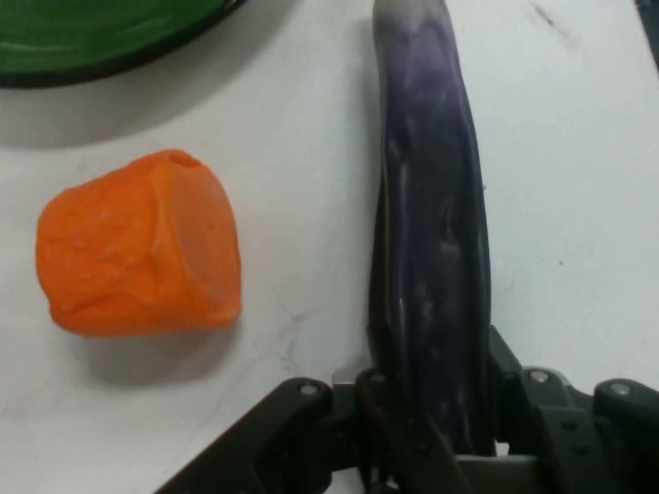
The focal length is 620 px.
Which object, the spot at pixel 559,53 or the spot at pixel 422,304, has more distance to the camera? spot at pixel 559,53
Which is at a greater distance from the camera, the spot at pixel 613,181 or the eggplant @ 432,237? spot at pixel 613,181
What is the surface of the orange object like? Wrinkled and creased
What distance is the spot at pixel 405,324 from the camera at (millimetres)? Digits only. 157
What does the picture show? A black robotic gripper is at a long dark purple eggplant on a white surface, with an orange chunky object and part of a green plate nearby.
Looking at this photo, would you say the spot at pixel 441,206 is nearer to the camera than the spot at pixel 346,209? yes
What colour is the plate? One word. Green
